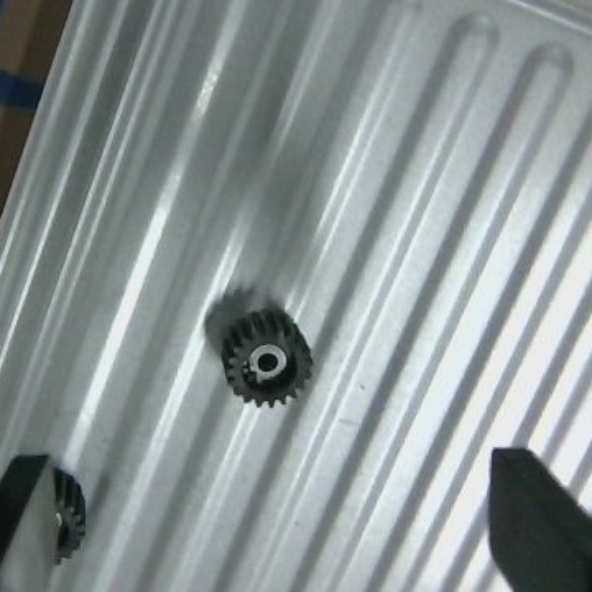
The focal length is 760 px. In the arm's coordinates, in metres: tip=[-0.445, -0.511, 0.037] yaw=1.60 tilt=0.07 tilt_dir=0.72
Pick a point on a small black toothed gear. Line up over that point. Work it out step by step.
Small black toothed gear: pixel (267, 360)
Going straight down, the gripper lands at: (251, 401)
Error right in the picture: about 0.003 m
Error up in the picture: about 0.014 m
Picture right, in the arm's axes = (cos(yaw), sin(yaw)) = (cos(1.60), sin(1.60)) = (-0.029, 1.000)
Picture up, in the arm's axes = (-sin(yaw), cos(yaw)) = (-1.000, -0.029)
Move = error right * picture right + error up * picture up = 0.003 * (-0.029, 1.000) + 0.014 * (-1.000, -0.029) = (-0.014, 0.003) m
Goal = tip + move = (-0.445, -0.511) + (-0.014, 0.003) = (-0.459, -0.508) m
Length of the move = sqrt((-0.014)^2 + 0.003^2) = 0.014 m
Already lined up (within 0.02 m)? 0.014 < 0.02, so yes
